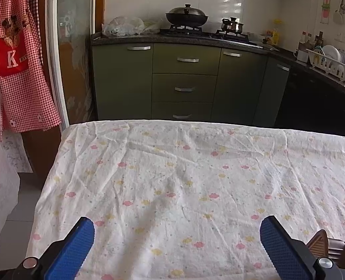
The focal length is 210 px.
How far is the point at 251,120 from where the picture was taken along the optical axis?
1685mm

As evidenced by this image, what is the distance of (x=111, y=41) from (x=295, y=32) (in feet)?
5.325

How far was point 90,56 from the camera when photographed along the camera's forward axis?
125.2cm

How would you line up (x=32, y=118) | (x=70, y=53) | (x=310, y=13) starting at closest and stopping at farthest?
1. (x=32, y=118)
2. (x=70, y=53)
3. (x=310, y=13)

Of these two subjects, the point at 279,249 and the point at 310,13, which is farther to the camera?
the point at 310,13

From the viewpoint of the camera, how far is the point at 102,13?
1465 millimetres

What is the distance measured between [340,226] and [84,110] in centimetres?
129.2

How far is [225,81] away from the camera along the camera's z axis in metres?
1.458

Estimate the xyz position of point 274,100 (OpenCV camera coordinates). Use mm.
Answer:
(750, -309, 1367)

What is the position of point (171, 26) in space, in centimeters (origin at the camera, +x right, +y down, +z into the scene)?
(-1.4, -91.4, 146.8)

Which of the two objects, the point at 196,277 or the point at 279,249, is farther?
the point at 196,277

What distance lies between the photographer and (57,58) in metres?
0.666

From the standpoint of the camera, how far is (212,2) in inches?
61.46

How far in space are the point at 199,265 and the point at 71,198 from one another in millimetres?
156

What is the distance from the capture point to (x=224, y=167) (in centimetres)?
27.4

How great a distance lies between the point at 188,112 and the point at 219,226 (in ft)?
4.589

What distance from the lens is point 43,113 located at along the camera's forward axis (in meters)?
0.679
